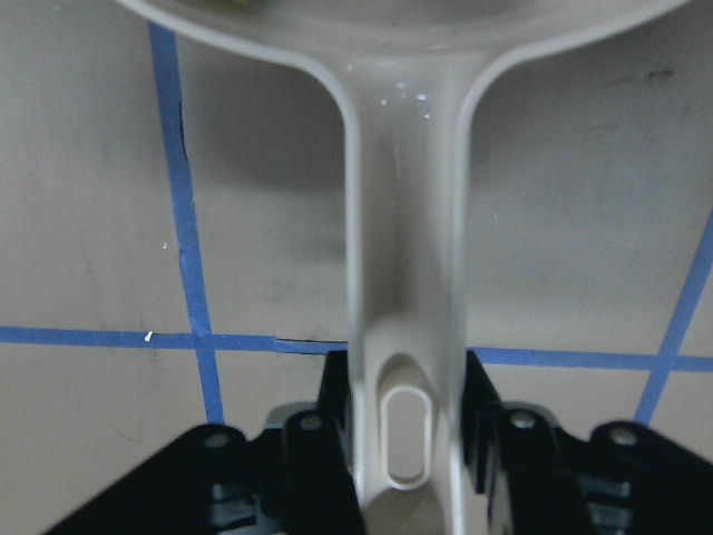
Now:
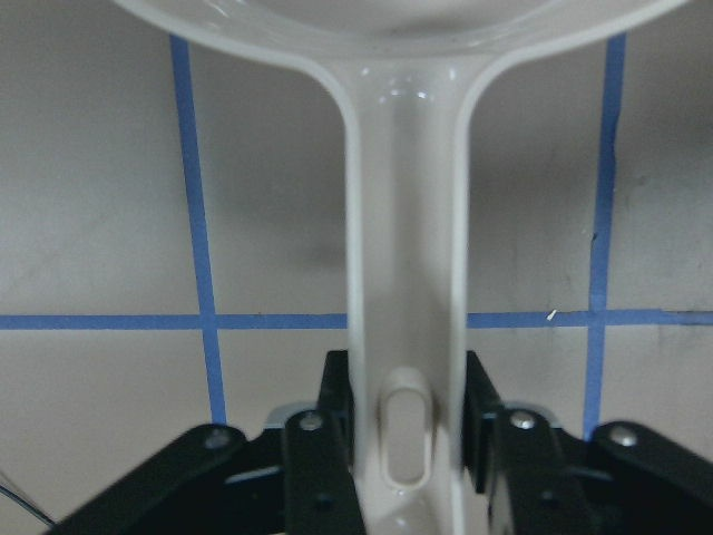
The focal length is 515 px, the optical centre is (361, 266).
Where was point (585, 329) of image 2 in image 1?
[192, 352]
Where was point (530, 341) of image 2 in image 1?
[132, 362]
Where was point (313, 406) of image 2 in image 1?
on the gripper
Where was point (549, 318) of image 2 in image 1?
[147, 339]
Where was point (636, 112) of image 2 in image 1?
[204, 98]
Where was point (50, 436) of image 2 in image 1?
out of view
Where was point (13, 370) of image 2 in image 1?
out of view
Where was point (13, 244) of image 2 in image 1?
out of view
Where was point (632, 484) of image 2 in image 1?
on the gripper
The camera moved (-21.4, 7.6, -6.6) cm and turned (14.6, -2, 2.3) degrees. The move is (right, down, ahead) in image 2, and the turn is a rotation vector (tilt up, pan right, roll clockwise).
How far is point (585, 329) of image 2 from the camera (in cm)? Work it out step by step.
In image 1: (192, 352)
Lens distortion: small
Corrected for the turn = (192, 352) rotated by (-14.6, 2, -2.3) degrees = (205, 501)
Shift in x = 205 - 585 = -380 px
Pixels from centre = 205 - 361 = -156 px
Depth = (focal length × move right - pixels from centre × move ahead) / shift = (515 × (-21.4) - (-156) × (-6.6)) / (-380) = (-11021 - 1029.6) / (-380) = -12050.6 / (-380) = 31.7 cm
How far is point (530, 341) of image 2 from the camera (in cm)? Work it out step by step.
In image 1: (132, 362)
Lens distortion: small
Corrected for the turn = (132, 362) rotated by (-14.6, 2, -2.3) degrees = (141, 515)
Shift in x = 141 - 530 = -389 px
Pixels from centre = 141 - 361 = -220 px
Depth = (focal length × move right - pixels from centre × move ahead) / shift = (515 × (-21.4) - (-220) × (-6.6)) / (-389) = (-11021 - 1452) / (-389) = -12473 / (-389) = 32.1 cm
